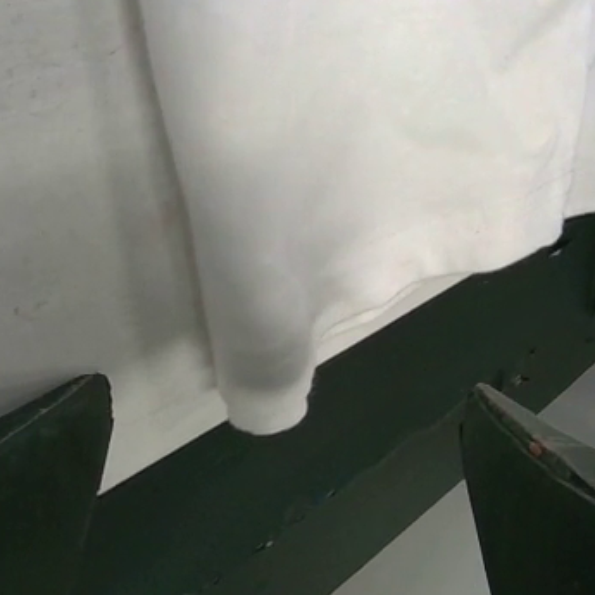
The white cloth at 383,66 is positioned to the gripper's right.
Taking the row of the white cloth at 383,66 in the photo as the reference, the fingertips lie below it.
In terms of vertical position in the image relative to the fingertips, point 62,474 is further down.
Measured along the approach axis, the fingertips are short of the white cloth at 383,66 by 73 millimeters.
